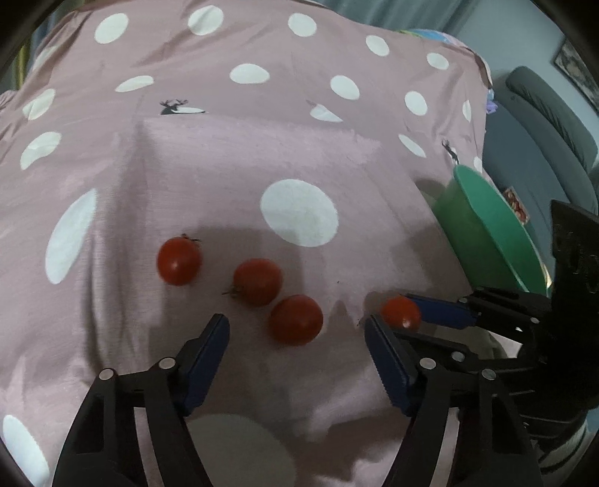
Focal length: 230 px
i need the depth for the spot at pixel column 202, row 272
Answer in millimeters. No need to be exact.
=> 137
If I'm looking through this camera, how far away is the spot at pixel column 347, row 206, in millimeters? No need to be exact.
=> 207
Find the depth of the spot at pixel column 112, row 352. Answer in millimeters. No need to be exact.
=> 83
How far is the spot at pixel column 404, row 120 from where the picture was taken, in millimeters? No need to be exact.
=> 419
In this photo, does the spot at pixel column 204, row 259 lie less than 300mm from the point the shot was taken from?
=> Yes.
